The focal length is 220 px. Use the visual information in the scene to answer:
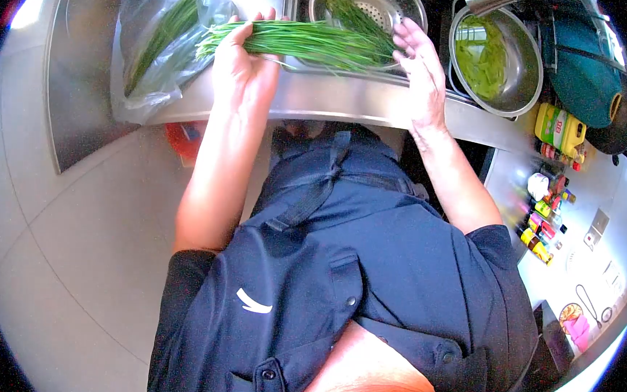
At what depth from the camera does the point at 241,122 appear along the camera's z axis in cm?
23.0

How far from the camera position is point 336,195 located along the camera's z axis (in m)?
0.266

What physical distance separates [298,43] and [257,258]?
25.9 cm

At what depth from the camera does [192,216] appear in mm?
270

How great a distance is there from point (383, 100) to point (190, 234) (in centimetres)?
57.8

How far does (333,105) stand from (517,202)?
0.951 meters

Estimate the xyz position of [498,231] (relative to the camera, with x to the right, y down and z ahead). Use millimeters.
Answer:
(283, 57, 251)

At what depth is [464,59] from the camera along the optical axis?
0.434 meters

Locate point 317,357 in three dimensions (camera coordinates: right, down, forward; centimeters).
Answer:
(0.4, 12.6, 14.0)

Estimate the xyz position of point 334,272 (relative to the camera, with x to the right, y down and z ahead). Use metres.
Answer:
(0.020, 0.073, 0.204)

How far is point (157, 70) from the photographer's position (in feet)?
0.973

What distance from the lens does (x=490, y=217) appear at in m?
0.279

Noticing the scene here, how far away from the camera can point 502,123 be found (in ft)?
1.533

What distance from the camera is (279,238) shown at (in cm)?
22.3

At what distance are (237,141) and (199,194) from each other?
0.281 feet

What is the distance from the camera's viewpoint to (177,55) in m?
0.297

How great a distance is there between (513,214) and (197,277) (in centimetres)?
120.9
